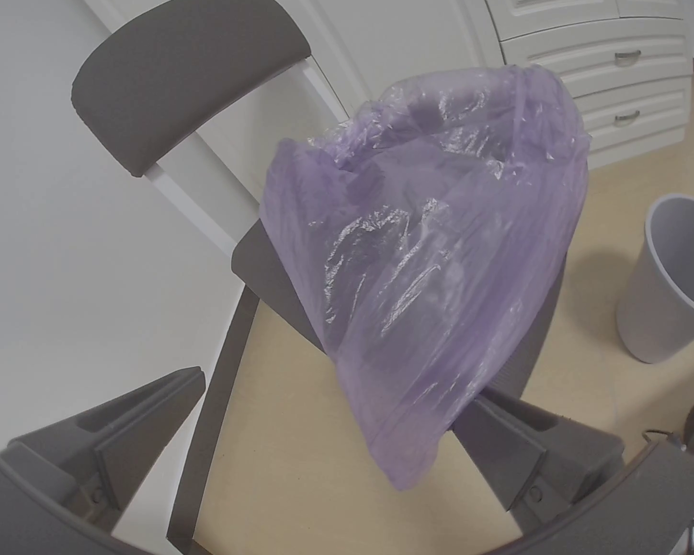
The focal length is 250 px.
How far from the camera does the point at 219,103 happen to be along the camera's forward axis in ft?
0.912

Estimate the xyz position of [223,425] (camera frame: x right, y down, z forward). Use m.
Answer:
(-0.379, 0.488, 0.679)

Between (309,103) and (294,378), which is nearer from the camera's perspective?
(309,103)

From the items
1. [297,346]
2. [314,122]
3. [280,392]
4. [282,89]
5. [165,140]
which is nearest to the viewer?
[165,140]

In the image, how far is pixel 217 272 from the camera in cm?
80.3

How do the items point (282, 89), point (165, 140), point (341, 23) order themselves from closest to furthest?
1. point (165, 140)
2. point (341, 23)
3. point (282, 89)

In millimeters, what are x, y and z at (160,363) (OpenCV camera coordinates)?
(-504, 253, 558)

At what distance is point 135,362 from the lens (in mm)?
493

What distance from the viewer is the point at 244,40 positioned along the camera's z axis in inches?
10.32

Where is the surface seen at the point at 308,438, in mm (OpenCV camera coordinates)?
(-86, 404, 562)

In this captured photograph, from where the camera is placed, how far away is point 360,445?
505 mm

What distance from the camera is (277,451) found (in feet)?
1.861

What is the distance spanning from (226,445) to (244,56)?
37.62 inches

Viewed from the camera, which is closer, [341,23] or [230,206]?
[341,23]

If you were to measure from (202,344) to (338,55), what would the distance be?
0.875 meters

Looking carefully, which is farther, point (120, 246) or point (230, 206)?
point (230, 206)

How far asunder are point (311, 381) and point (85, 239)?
70.2 cm

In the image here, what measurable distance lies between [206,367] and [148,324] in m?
0.230

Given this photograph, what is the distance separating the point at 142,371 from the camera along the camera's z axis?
1.654ft

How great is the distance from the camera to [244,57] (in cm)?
27.2

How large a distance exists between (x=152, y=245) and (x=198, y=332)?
0.997 ft

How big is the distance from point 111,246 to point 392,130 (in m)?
0.706

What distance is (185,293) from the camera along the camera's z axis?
2.207ft
